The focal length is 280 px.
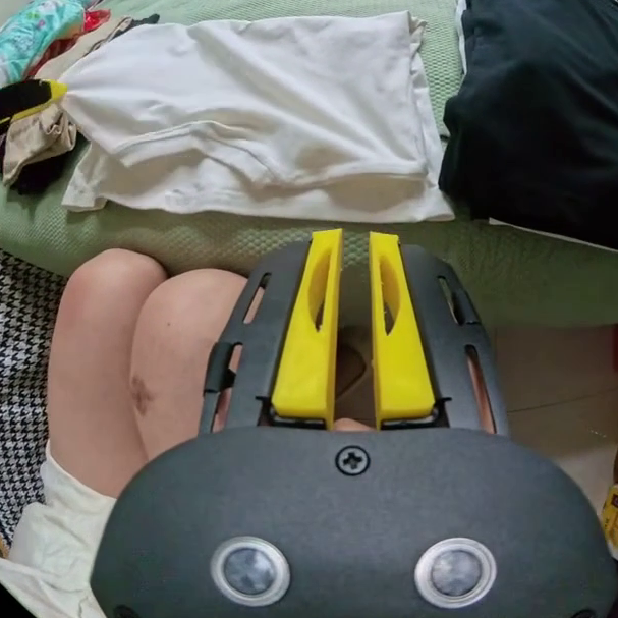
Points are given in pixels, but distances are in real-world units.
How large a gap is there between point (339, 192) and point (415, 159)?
0.086 metres

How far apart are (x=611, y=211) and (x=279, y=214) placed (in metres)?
0.345

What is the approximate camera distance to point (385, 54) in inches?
9.67

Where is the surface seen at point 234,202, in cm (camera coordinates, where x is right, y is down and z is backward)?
(-8.5, -11.3, -29.6)

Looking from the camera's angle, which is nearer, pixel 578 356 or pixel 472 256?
pixel 472 256

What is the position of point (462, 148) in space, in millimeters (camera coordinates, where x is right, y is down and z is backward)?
(130, -134, -191)

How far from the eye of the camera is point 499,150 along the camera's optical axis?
17.6 centimetres

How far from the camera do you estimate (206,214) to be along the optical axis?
0.314 m

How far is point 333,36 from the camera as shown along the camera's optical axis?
0.278 meters

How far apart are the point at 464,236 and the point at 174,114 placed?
0.413 metres

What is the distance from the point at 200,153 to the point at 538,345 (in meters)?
0.979

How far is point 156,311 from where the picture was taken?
10.37 inches

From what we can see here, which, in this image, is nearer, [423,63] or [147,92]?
[423,63]

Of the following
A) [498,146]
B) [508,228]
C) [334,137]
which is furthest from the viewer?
[334,137]

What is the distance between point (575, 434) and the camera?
647 mm

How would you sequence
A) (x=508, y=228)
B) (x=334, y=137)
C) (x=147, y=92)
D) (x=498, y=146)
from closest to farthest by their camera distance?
(x=498, y=146)
(x=508, y=228)
(x=334, y=137)
(x=147, y=92)

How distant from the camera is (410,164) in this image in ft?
0.773

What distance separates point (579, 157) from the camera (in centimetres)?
15.0

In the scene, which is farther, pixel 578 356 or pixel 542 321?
pixel 578 356

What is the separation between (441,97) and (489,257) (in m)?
0.211

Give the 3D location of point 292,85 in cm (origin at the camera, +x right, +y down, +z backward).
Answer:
(-3.4, -28.5, -29.5)

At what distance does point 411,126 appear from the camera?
9.39 inches

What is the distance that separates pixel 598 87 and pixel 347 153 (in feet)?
0.963
